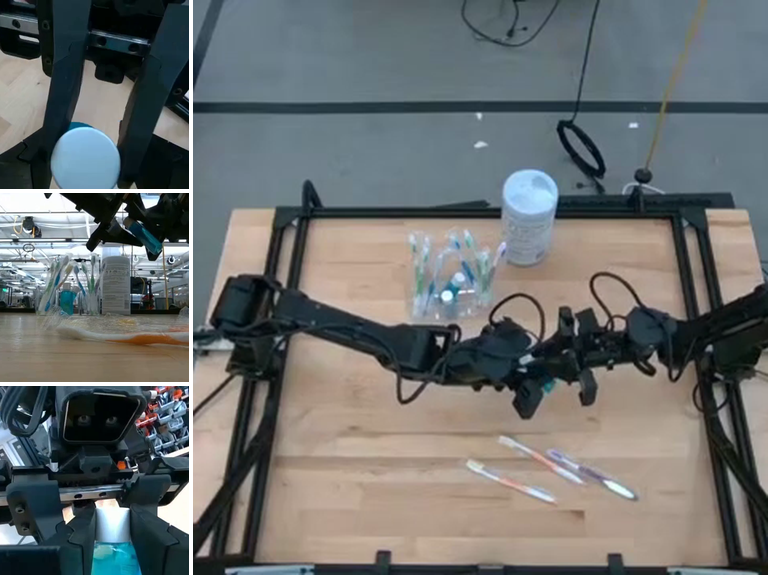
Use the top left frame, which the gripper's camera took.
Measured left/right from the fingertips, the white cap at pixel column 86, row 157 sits 0.2 inches to the left.
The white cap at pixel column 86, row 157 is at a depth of 2.1 inches.
